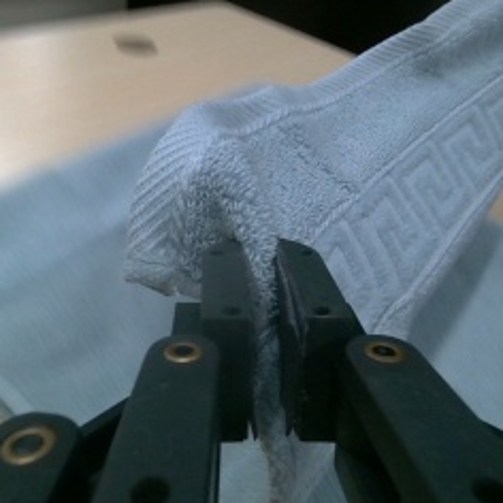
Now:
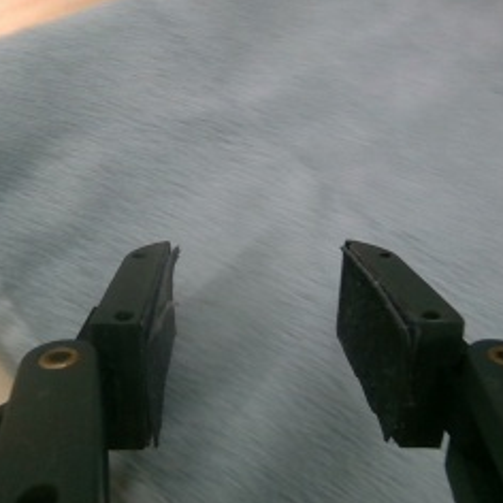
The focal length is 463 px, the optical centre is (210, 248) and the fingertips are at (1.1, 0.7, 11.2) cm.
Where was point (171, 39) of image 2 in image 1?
[70, 194]
